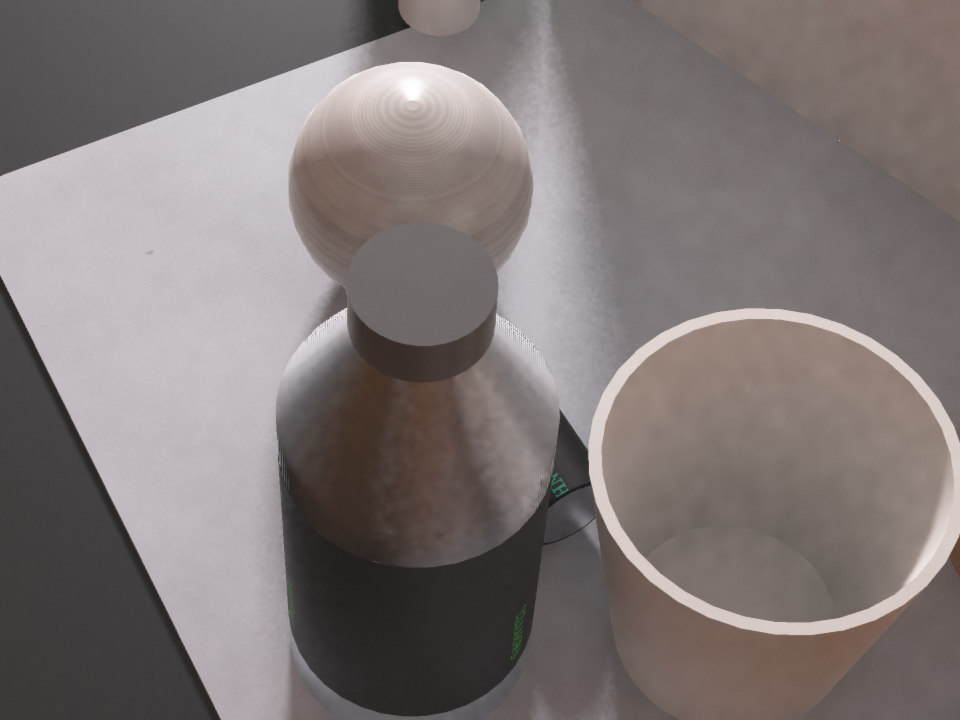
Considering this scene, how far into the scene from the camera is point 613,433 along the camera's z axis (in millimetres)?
509

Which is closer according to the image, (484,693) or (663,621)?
(663,621)

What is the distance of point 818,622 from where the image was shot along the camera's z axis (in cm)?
47.3

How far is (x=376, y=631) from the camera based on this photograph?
19.37 inches

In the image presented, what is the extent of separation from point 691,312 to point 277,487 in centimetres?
12.8

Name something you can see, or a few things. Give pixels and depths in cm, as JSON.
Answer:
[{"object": "ball", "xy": [408, 164], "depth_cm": 56.1}]

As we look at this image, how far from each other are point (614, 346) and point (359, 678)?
13.8cm

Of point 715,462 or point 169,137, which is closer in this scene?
point 715,462

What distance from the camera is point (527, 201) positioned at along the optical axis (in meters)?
0.585

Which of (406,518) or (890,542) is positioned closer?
(406,518)

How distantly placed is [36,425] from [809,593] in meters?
0.210

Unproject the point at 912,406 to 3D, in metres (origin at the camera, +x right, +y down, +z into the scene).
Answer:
(0.101, 0.011, 0.511)

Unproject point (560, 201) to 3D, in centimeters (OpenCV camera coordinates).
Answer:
(2.3, -4.6, 63.6)

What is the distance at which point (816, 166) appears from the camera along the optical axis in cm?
64.7

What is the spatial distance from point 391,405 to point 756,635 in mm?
99

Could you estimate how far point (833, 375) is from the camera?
52.5 centimetres

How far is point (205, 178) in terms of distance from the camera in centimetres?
63.5

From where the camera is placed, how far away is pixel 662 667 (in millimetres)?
520
